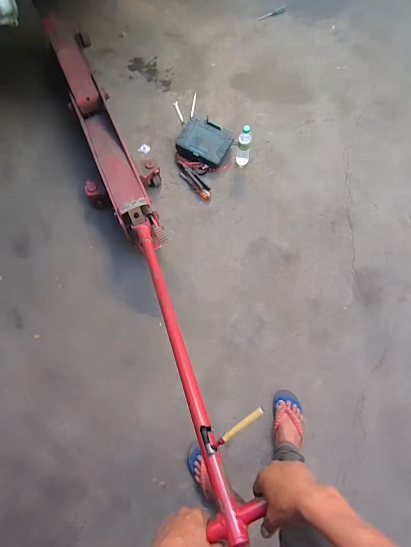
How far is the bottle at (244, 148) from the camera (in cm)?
138.8
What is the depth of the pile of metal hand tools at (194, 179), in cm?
144.6
